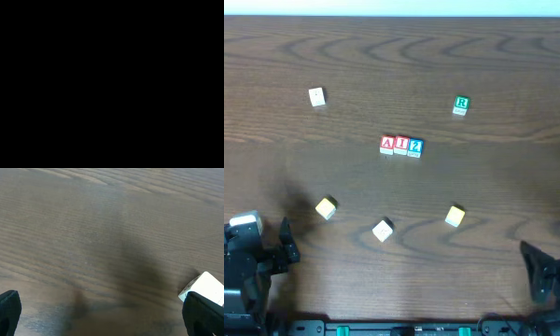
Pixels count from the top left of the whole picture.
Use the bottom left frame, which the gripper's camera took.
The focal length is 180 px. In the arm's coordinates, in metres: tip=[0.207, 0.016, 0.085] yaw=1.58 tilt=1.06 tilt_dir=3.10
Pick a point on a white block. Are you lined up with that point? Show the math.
White block: pixel (204, 288)
Going straight down, the gripper lands at: (91, 327)
Error right in the image ≈ 0.109 m
Error up in the image ≈ 0.032 m
Image right, in the arm's axes = (cos(yaw), sin(yaw)) = (cos(1.58), sin(1.58)) = (-0.009, 1.000)
Image up, in the arm's axes = (-sin(yaw), cos(yaw)) = (-1.000, -0.009)
Move = error right × image right + error up × image up = 0.109 × (-0.009, 1.000) + 0.032 × (-1.000, -0.009) = (-0.033, 0.109) m
Target = tip + move = (0.207, 0.016) + (-0.033, 0.109) = (0.174, 0.125) m
Distance to move = √((-0.033)² + 0.109²) = 0.114 m
Lined up (within 0.02 m)? 0.114 ≥ 0.02, so no
